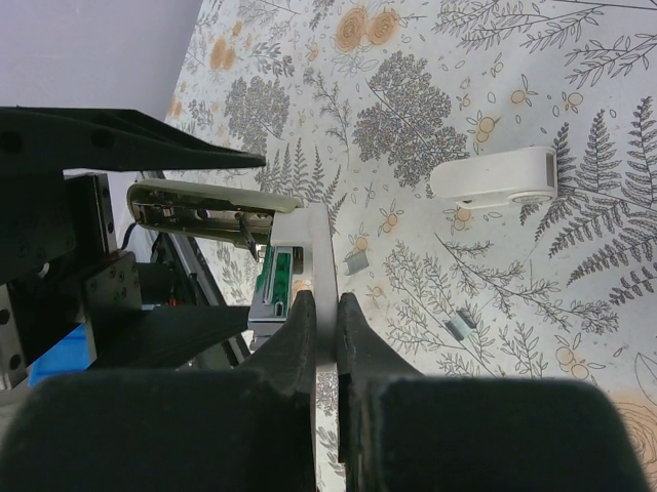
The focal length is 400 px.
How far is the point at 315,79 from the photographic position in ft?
1.307

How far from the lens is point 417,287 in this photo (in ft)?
0.970

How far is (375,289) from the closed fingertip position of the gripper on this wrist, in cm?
18.0

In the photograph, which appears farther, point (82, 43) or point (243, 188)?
point (82, 43)

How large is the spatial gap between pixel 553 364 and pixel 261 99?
0.404 meters

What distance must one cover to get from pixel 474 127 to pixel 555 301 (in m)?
0.124

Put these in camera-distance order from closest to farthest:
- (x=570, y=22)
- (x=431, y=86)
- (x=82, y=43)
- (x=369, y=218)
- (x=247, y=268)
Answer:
(x=570, y=22) < (x=431, y=86) < (x=369, y=218) < (x=247, y=268) < (x=82, y=43)

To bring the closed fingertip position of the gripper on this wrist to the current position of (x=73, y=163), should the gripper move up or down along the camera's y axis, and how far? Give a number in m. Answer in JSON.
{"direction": "up", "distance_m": 0.051}

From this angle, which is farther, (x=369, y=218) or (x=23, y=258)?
(x=369, y=218)

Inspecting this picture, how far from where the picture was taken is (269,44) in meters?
0.467

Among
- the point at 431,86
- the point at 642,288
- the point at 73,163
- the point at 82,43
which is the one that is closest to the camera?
the point at 73,163

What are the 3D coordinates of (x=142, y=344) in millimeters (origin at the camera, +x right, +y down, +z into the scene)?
(-99, 49, 208)

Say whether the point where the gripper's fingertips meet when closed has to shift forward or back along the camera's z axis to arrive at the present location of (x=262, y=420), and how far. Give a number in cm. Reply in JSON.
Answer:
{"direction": "back", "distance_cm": 11.3}

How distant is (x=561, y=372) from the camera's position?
222 millimetres

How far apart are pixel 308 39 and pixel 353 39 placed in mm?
71

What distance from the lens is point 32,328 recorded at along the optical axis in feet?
0.587

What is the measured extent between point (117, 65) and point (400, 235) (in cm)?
61.7

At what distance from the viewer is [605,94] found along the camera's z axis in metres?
0.214

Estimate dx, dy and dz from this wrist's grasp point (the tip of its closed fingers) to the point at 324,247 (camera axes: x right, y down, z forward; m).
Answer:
(-0.002, -0.020, 0.022)

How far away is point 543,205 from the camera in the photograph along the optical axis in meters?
0.234

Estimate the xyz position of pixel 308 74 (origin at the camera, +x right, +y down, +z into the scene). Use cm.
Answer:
(-2.4, -18.0, 40.8)

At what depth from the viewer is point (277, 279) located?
16.5 cm

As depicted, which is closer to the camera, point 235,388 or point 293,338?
point 235,388

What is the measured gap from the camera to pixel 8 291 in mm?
161

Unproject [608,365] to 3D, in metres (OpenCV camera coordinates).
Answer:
(0.143, 0.060, 0.206)

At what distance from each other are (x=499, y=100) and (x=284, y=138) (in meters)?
0.236

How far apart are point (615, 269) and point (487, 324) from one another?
0.256ft
